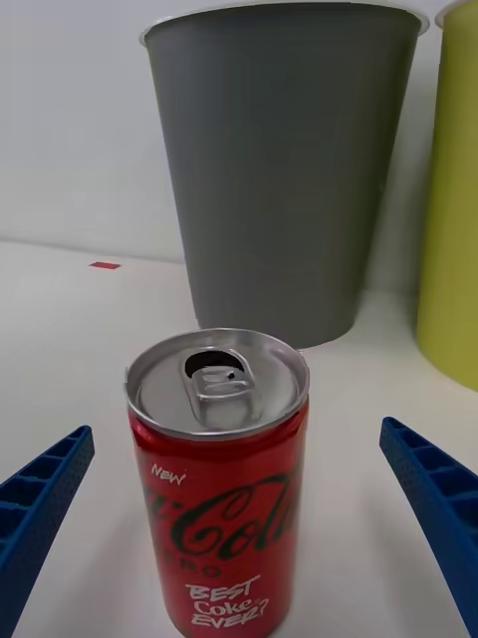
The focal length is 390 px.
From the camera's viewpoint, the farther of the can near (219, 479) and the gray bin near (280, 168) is the gray bin.
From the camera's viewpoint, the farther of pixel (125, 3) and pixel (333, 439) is pixel (125, 3).
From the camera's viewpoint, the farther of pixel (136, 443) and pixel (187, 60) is pixel (187, 60).
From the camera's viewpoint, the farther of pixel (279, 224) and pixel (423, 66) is pixel (423, 66).
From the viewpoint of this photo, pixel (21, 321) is 390 millimetres away.
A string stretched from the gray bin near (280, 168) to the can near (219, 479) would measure 210 millimetres.
